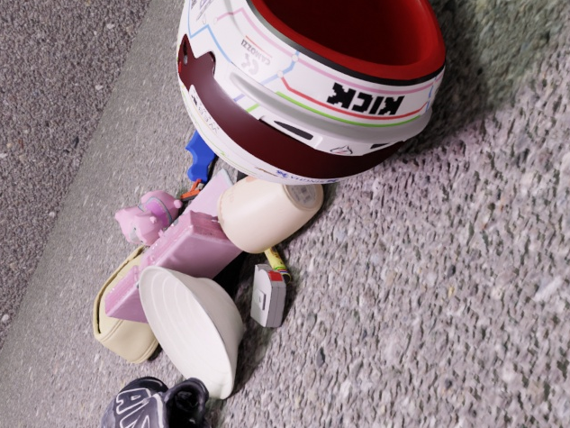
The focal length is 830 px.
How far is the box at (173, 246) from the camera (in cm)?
104.5
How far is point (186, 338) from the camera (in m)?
0.942
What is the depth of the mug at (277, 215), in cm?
93.9
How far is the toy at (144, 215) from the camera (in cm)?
141.9
